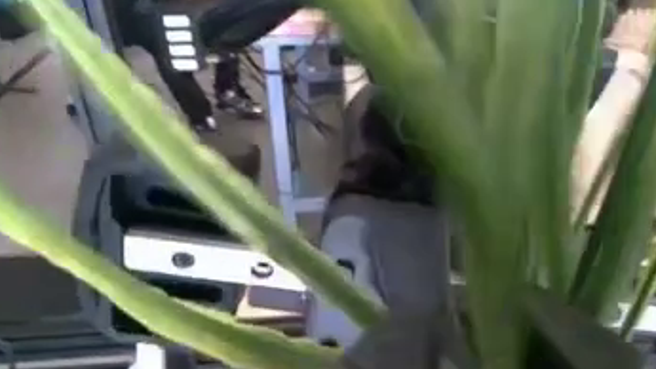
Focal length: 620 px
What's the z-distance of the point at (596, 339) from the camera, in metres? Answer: around 0.076 metres
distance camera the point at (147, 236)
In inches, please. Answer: around 7.0 inches
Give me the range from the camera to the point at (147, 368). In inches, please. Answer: around 22.9 inches
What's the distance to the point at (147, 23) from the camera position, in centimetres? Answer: around 196.7 centimetres
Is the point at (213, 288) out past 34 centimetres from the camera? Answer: no
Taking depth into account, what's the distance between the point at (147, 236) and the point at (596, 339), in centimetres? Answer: around 13.2 centimetres
